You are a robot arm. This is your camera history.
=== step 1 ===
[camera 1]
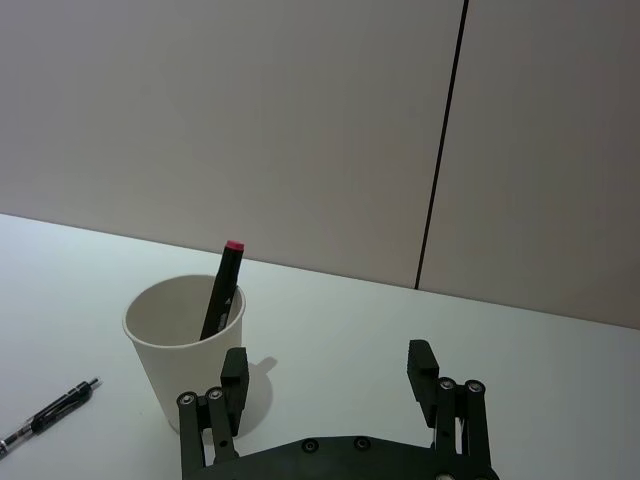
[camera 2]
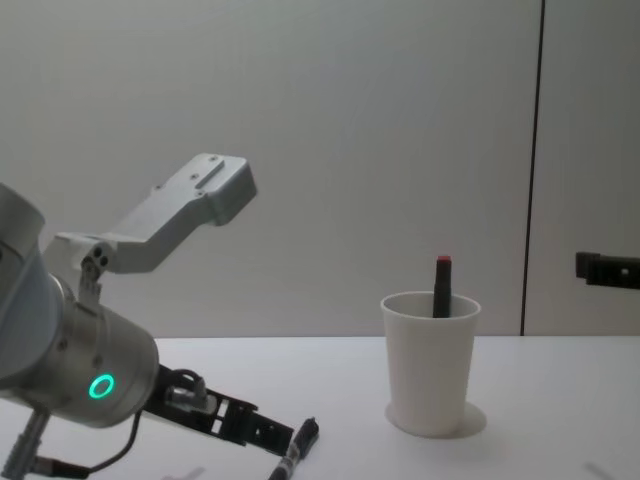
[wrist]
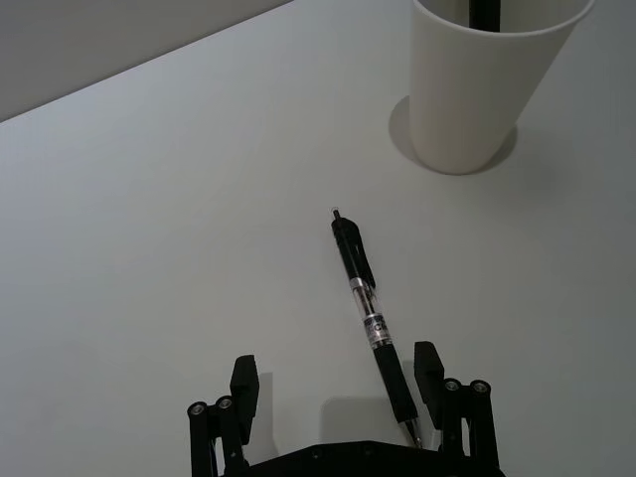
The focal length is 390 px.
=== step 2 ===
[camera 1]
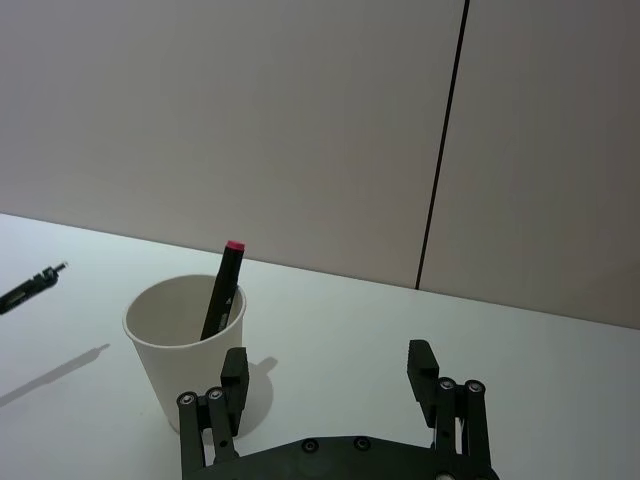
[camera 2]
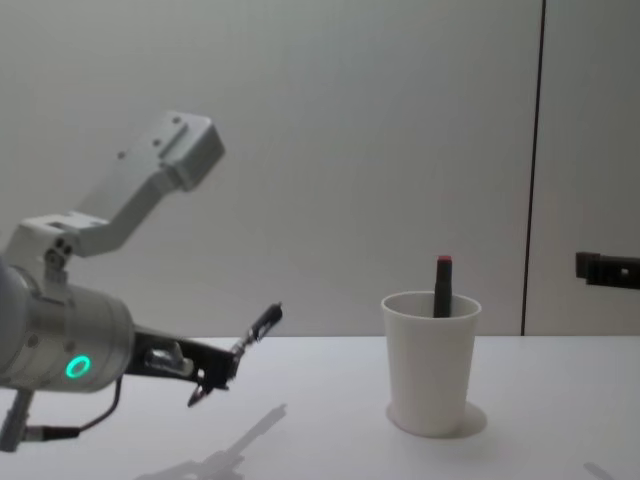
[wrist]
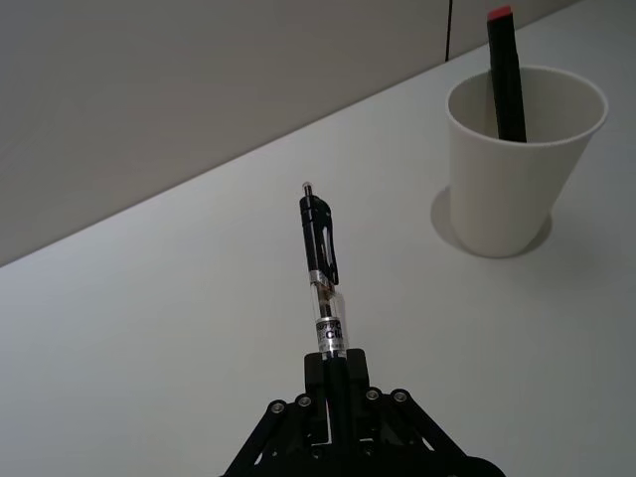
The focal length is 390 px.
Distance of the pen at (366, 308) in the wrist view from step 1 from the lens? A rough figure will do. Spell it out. nine inches
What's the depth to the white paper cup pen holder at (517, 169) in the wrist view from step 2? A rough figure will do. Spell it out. nine inches
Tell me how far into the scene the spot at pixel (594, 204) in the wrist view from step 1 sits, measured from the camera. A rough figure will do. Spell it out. ten inches
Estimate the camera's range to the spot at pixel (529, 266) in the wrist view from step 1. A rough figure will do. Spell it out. nine inches
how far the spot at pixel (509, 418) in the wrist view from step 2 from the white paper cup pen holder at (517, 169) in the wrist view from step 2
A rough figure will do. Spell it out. six inches
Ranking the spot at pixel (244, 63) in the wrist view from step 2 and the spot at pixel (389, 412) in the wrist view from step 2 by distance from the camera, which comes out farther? the spot at pixel (244, 63) in the wrist view from step 2
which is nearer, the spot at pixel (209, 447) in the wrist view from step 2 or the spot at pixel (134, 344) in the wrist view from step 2 the spot at pixel (209, 447) in the wrist view from step 2
